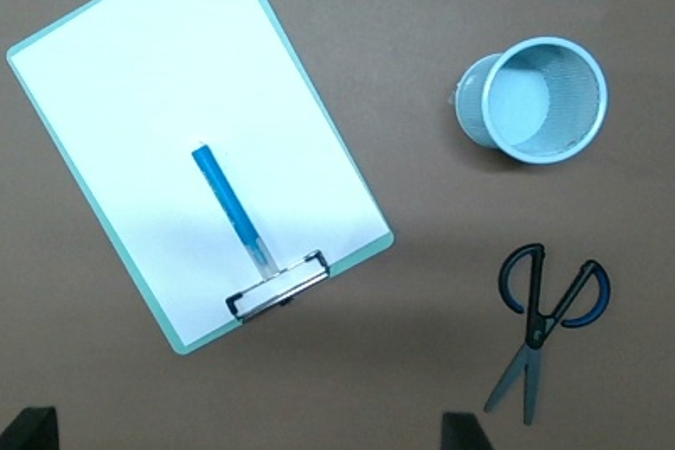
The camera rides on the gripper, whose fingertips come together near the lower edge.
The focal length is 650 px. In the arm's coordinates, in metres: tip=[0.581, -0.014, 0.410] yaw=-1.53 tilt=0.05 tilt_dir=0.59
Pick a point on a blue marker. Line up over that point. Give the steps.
Blue marker: at (206, 162)
Spot straight below the gripper: (294, 226)
Error right in the picture ≈ -0.075 m
Error up in the picture ≈ 0.058 m
Picture right, in the arm's axes = (cos(yaw), sin(yaw)) = (cos(-1.53), sin(-1.53)) = (0.041, -0.999)
Picture up, in the arm's axes = (-sin(yaw), cos(yaw)) = (0.999, 0.041)
Move = error right × picture right + error up × picture up = -0.075 × (0.041, -0.999) + 0.058 × (0.999, 0.041) = (0.055, 0.077) m
Target = tip + move = (0.581, -0.014) + (0.055, 0.077) = (0.636, 0.063) m
Distance to move = √(0.055² + 0.077²) = 0.095 m
Lined up already (within 0.02 m)? 0.095 ≥ 0.02, so no
